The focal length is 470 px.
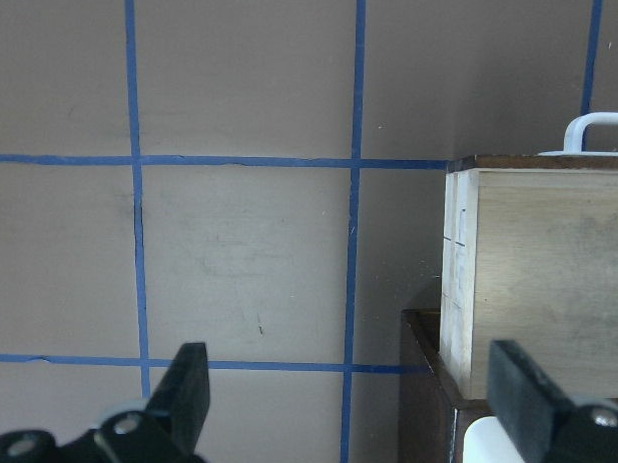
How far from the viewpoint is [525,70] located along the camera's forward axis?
48.4 cm

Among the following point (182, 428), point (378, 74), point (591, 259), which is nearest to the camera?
point (182, 428)

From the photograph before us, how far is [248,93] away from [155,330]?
0.288m

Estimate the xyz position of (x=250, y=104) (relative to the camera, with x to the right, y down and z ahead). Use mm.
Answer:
(-62, -135, 498)

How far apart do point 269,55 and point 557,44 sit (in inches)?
11.71

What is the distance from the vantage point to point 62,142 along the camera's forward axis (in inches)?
20.13

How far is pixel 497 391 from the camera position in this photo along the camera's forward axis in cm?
13.5

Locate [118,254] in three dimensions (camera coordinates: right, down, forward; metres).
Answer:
(-0.214, 0.026, 0.530)

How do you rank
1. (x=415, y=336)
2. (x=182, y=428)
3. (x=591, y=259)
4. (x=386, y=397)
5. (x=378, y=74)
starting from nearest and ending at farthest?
(x=182, y=428)
(x=591, y=259)
(x=415, y=336)
(x=378, y=74)
(x=386, y=397)

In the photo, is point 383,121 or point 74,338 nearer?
point 383,121

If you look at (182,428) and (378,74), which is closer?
(182,428)

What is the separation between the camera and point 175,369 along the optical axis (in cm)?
12.5

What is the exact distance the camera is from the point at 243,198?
515 millimetres

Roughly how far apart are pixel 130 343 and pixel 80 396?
94mm

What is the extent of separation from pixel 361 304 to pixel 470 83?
26.5 centimetres

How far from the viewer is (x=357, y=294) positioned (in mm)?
528

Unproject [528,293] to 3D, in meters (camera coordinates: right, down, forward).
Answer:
(0.186, 0.053, 0.395)

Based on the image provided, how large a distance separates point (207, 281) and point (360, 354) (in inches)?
7.62

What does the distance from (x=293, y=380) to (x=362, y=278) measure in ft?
0.478

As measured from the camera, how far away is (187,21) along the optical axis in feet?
1.597

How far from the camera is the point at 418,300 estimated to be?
52.7 centimetres

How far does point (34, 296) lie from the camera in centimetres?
54.1

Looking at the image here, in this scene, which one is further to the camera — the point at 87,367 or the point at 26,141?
the point at 87,367
